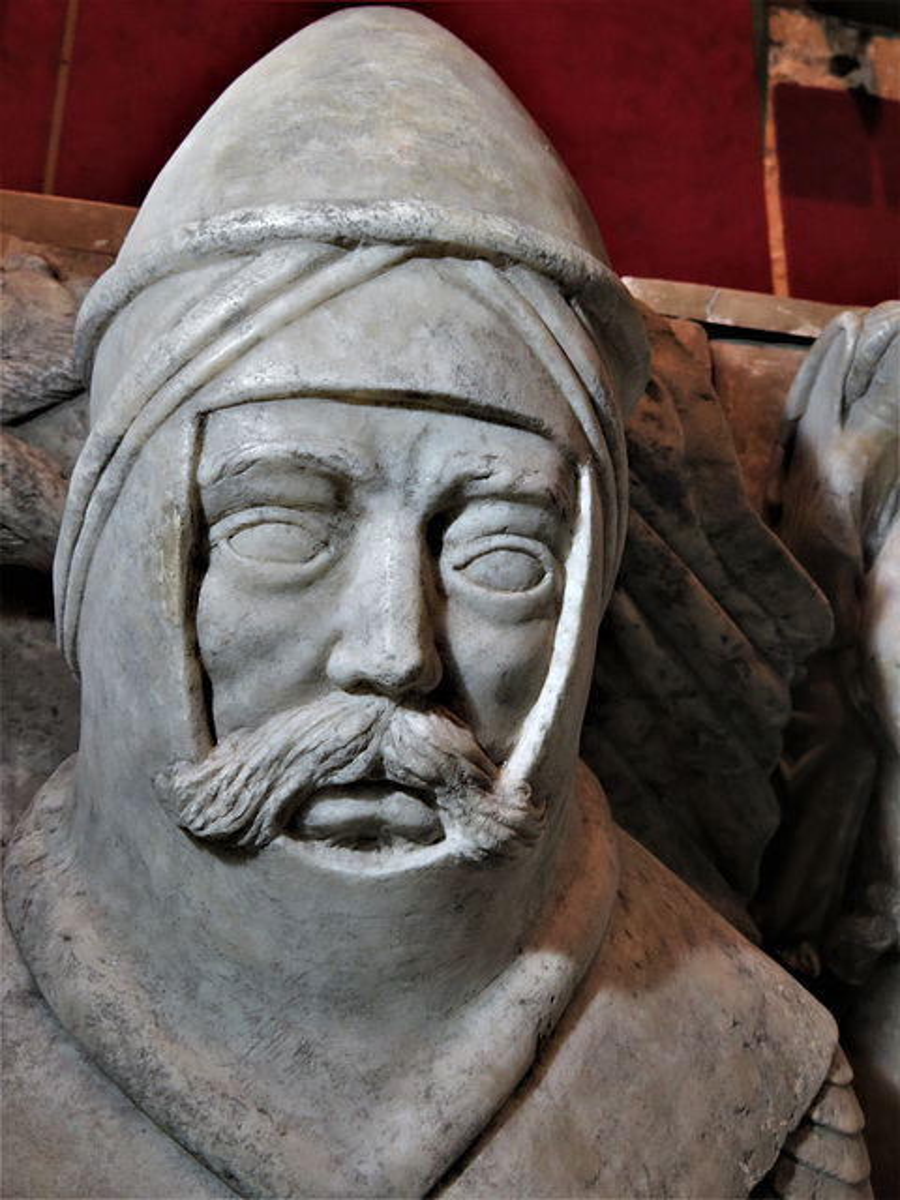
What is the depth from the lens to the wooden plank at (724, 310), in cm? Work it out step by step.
Edge pixels: (623, 282), (841, 312)
True span parallel to the image plane ≈ 8.5 cm
Span in the image = sqrt((841 - 623)^2 + (312 - 282)^2) = 220 px
Focal length ≈ 1990 px
Depth = focal length * true span / span in the image = 1990 * 8.5 / 220 = 76.9 cm
